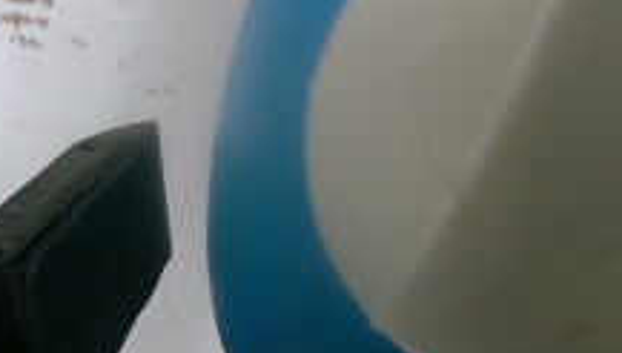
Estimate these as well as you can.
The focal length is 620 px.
Let me know the depth of the spot at pixel (44, 142). Tell me briefly. -> The spot at pixel (44, 142) sits 33.9 cm from the camera.
How far is the spot at pixel (448, 196) located from the spot at pixel (30, 38)? Use a full sentence. -> Measured in 3D, the distance from the spot at pixel (448, 196) to the spot at pixel (30, 38) is 31.8 cm.
Can you measure the spot at pixel (47, 193) to the spot at pixel (10, 245)? Use a full sentence. -> The estimated distance from the spot at pixel (10, 245) to the spot at pixel (47, 193) is 1.3 cm.
What's the z-distance of the spot at pixel (47, 193) from the camera? Use a full sentence. -> Along the camera's viewing axis, the spot at pixel (47, 193) is 7.9 cm out.
Checking: how far is the spot at pixel (448, 196) from my camera right now? Use a full sentence. -> The estimated depth of the spot at pixel (448, 196) from the camera is 6.4 cm.
The spot at pixel (182, 179) from the spot at pixel (190, 345), distance? Use a full sentence. -> Taking depth into account, the spot at pixel (182, 179) and the spot at pixel (190, 345) are 9.3 cm apart.
Give me the range from the camera to the spot at pixel (182, 179). Use a full sentence. -> The camera sees the spot at pixel (182, 179) at a depth of 34.2 cm.
From this vantage point, how far off is the spot at pixel (30, 38)? Use a full sentence. -> The camera sees the spot at pixel (30, 38) at a depth of 32.9 cm.
